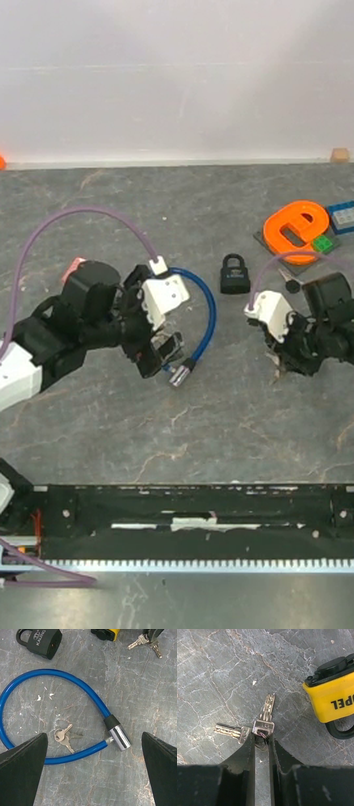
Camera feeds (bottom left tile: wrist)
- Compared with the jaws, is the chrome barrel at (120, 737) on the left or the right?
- Right
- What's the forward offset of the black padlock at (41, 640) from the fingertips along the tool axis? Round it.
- Roughly 21 cm
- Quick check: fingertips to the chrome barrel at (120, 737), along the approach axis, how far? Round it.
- Roughly 6 cm
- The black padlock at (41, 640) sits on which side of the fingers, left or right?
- Left
